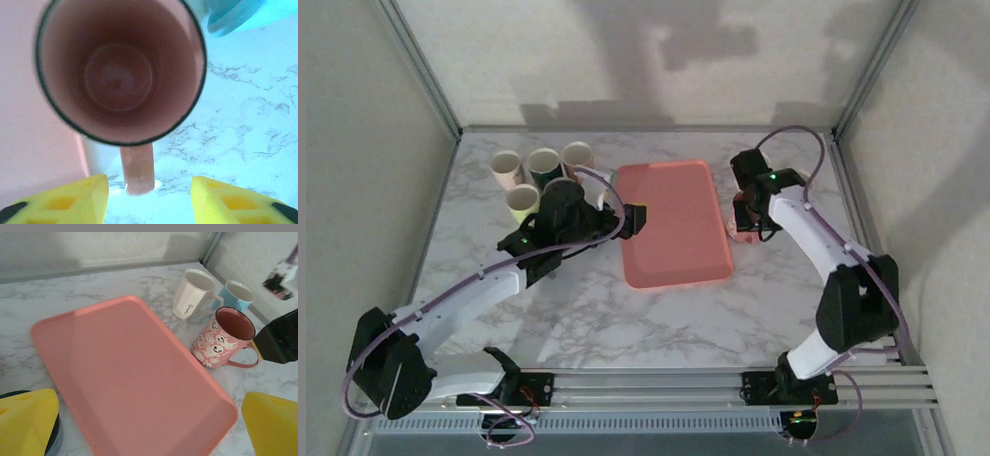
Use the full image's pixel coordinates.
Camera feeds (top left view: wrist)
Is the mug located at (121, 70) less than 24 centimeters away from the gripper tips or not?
Yes
